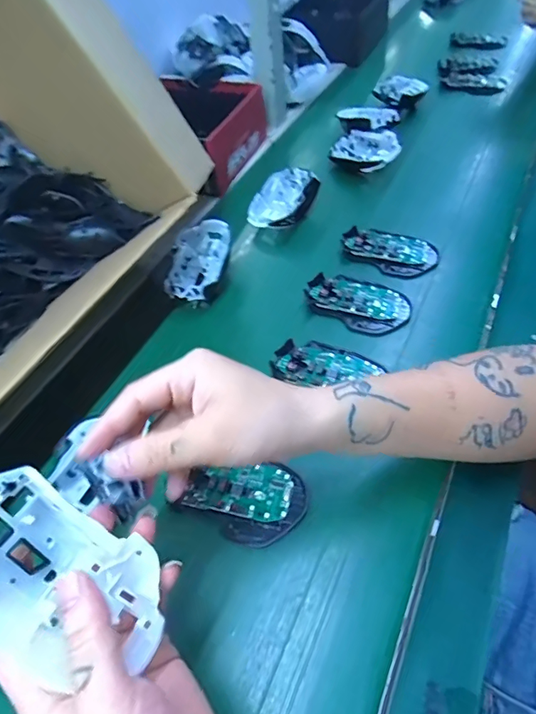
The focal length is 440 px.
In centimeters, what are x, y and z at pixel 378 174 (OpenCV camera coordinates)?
(16.5, -27.4, 64.7)

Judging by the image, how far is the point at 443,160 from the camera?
0.68 metres

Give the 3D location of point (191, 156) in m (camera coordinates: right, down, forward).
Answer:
(-0.106, -0.278, 0.604)

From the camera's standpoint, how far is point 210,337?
1.884 ft

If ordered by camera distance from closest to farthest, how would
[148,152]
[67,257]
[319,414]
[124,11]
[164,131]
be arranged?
[319,414] → [148,152] → [67,257] → [164,131] → [124,11]

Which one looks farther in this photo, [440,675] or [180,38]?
[180,38]

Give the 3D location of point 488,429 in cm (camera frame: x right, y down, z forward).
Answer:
(15.2, 4.9, 30.3)

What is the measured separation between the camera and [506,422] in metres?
0.30

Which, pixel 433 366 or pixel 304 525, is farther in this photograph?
pixel 304 525

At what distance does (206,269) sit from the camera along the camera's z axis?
0.55 meters

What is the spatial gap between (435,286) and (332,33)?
0.84m

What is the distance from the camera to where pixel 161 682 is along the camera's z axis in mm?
241

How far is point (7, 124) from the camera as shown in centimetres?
50.6

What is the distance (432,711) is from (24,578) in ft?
0.86

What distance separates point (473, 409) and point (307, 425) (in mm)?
122

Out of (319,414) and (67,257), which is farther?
(67,257)

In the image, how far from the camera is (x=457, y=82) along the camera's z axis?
0.80 m

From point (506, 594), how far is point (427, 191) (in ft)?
1.76

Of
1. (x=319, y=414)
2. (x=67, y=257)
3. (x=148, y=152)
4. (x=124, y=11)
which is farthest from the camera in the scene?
(x=124, y=11)

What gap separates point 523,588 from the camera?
434mm

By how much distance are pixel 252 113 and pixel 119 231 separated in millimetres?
348

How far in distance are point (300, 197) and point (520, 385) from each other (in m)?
0.37

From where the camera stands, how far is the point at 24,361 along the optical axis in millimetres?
475
